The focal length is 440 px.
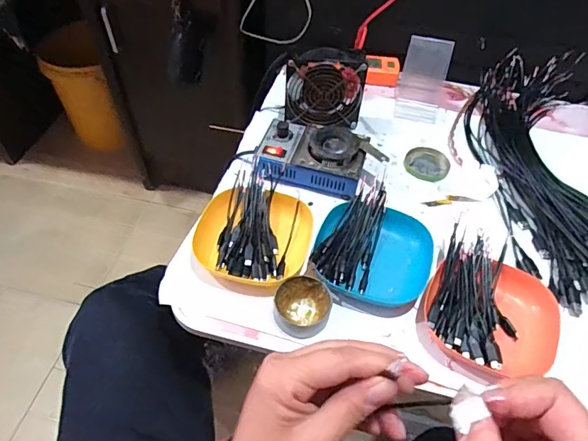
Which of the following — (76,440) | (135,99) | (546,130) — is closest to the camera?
(76,440)

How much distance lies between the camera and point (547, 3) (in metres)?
0.715

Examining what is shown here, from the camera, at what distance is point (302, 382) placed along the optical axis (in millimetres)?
250

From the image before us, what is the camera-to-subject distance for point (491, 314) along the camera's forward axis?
0.494 meters

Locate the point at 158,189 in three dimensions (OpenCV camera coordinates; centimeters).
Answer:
(-39.2, -9.0, 128.5)

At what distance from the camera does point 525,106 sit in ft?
2.444

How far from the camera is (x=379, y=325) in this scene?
0.502m

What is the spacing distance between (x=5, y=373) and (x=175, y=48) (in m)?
0.762

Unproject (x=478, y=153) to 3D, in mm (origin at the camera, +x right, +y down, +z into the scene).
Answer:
(285, -103, 685)

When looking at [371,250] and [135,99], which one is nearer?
[371,250]

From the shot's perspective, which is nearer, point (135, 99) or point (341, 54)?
point (341, 54)

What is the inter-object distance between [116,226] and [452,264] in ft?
3.056

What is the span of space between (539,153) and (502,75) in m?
0.163

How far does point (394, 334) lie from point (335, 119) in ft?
1.179

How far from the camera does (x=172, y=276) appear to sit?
52.8 cm

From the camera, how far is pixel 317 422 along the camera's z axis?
25.2 cm

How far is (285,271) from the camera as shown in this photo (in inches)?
20.91

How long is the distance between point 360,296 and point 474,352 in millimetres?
132

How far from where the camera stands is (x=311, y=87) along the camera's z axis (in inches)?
26.56

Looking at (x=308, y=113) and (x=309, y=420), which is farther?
(x=308, y=113)

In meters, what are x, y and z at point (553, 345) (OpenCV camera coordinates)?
(0.272, 0.131, 0.464)

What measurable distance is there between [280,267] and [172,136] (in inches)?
29.68

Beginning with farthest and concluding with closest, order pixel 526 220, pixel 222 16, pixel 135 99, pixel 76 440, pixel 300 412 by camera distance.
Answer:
pixel 135 99 → pixel 222 16 → pixel 526 220 → pixel 76 440 → pixel 300 412
